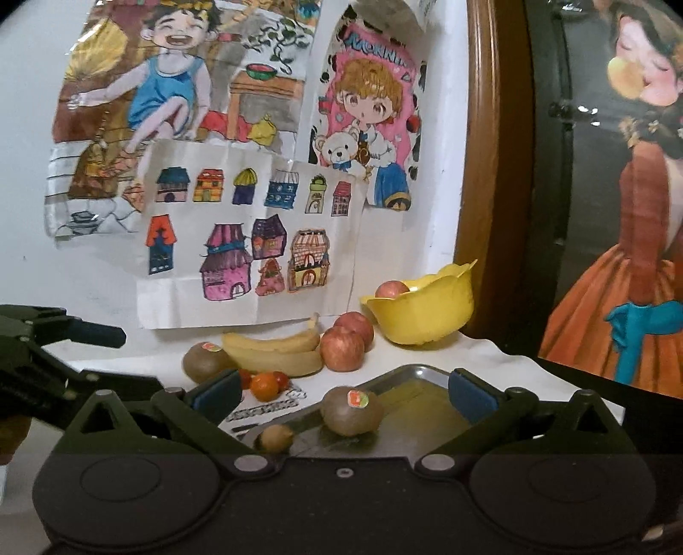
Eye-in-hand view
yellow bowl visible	True
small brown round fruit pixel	(x=276, y=439)
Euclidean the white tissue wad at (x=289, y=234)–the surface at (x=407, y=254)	No white tissue wad in this image
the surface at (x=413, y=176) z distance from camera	25 inches
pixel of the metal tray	(x=427, y=431)
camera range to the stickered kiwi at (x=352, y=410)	12 inches
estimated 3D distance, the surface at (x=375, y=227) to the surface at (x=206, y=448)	23 inches
